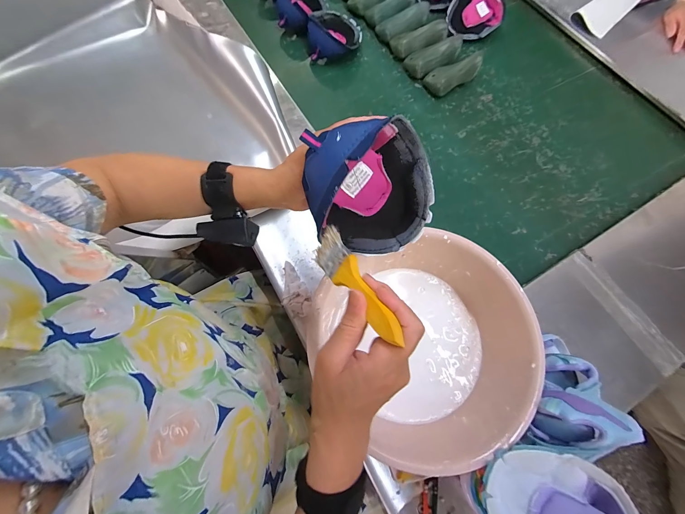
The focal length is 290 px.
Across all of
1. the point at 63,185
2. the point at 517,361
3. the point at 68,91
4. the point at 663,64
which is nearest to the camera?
the point at 63,185

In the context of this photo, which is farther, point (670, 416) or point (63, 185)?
point (670, 416)

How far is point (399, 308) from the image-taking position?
0.227 m

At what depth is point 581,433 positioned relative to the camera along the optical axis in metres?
0.358

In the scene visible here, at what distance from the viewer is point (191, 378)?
246 mm

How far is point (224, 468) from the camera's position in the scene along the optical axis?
216mm

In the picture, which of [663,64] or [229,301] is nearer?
[229,301]

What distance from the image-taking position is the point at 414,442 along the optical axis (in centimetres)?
37.5

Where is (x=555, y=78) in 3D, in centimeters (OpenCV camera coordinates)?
(57.8, -48.6, 78.5)

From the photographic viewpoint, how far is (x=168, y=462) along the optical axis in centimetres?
19.2

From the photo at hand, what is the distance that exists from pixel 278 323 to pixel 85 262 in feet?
1.277

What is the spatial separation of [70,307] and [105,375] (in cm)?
5.8

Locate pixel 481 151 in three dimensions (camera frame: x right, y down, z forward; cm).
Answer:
(33.0, -25.0, 68.6)

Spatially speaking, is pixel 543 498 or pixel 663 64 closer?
pixel 543 498

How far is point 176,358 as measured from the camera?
244 millimetres

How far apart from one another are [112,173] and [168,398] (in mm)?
246

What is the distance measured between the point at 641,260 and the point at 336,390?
0.755 m

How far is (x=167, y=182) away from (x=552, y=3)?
117.2cm

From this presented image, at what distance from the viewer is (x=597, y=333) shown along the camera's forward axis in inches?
22.34

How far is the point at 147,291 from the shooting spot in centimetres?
27.5

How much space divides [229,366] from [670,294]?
82.9 centimetres

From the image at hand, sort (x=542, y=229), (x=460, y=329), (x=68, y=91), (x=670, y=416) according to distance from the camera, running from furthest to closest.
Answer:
(x=670, y=416), (x=68, y=91), (x=542, y=229), (x=460, y=329)

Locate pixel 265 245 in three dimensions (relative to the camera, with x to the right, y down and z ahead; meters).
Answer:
(-0.146, -0.021, 0.547)
